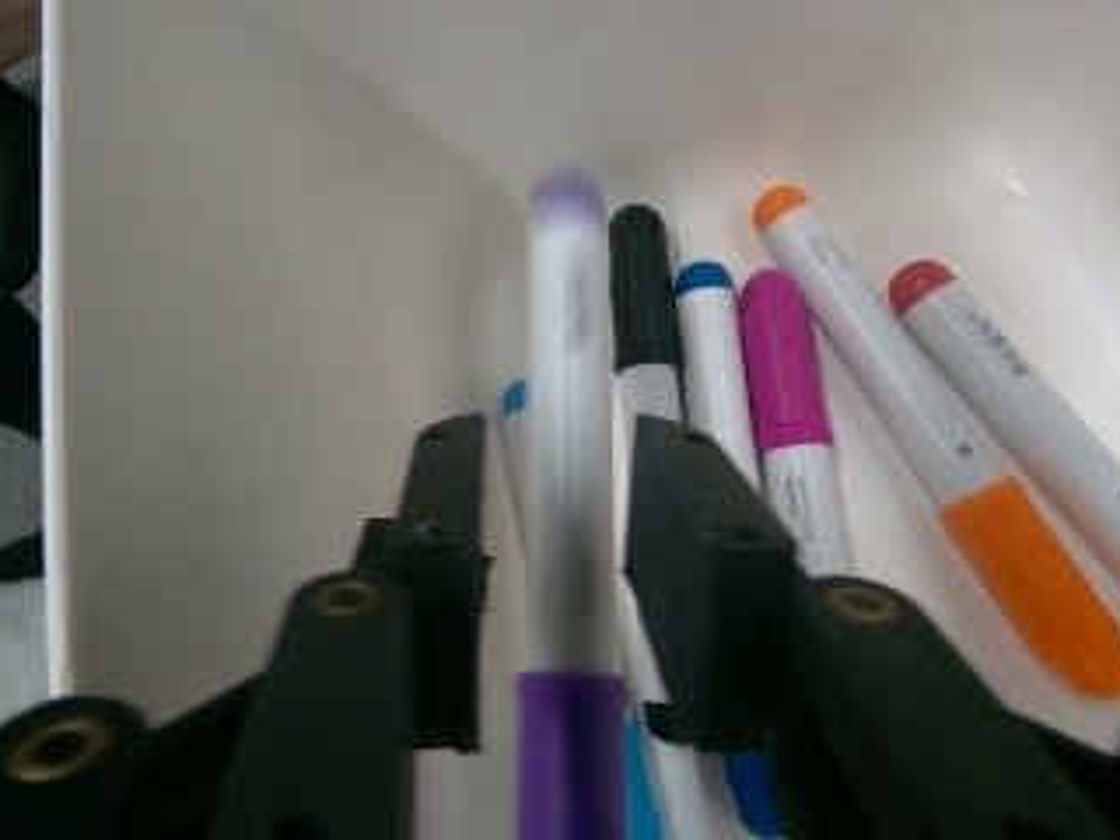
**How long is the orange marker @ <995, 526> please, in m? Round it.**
Approx. 0.13 metres

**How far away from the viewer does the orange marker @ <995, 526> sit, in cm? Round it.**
Approx. 16 centimetres

